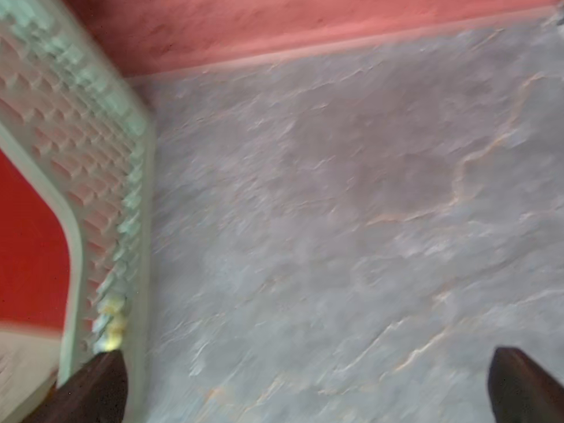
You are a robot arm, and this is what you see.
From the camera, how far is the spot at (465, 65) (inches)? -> Estimated at 14.4 in.
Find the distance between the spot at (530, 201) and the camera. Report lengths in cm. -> The camera is 31.2 cm from the spot at (530, 201).
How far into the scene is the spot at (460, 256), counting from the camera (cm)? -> The spot at (460, 256) sits about 30.9 cm away.
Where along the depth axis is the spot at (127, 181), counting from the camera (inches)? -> 13.5 in.
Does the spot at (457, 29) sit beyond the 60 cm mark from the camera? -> no
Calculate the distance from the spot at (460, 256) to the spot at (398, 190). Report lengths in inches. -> They're about 2.7 in apart.
